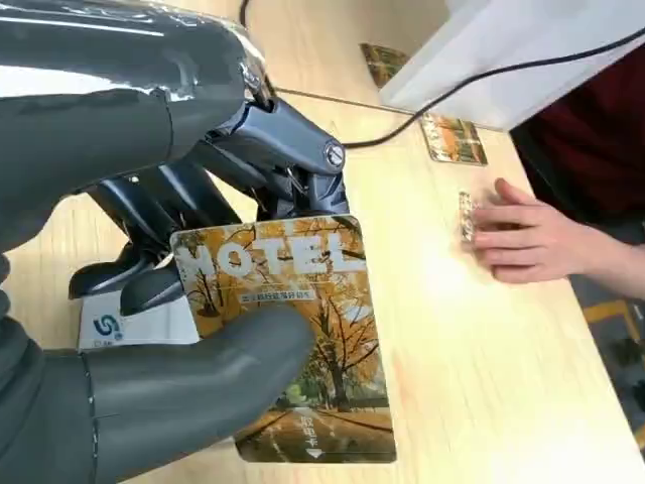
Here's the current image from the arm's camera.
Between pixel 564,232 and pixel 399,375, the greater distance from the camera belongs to pixel 564,232.
